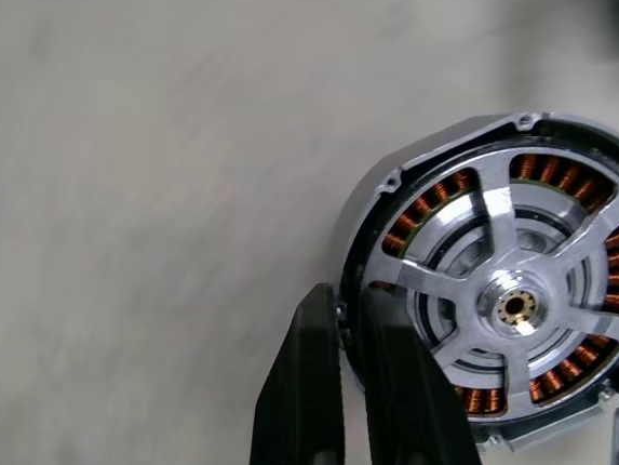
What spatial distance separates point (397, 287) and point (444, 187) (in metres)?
0.024

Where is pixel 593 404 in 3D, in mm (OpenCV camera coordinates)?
(69, 42, 104)

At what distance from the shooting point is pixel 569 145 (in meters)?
0.089

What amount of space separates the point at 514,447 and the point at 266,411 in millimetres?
72

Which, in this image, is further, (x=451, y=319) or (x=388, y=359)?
(x=451, y=319)

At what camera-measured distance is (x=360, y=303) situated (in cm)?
8.9

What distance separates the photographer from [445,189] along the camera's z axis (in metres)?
0.093

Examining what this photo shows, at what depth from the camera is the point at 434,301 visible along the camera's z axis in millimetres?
98

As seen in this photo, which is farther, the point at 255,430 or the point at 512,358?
the point at 512,358

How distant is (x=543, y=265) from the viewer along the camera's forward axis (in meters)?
0.095

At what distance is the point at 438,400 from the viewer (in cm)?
6.6

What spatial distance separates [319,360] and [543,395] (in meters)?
0.066

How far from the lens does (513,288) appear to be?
9.3 centimetres

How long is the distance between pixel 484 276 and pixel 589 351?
3.6cm

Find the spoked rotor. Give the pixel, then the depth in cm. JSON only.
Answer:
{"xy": [516, 302], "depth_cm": 9.8}

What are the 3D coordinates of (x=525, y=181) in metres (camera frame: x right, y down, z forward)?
(0.047, -0.011, 0.093)

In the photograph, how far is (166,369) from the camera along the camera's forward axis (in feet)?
0.474
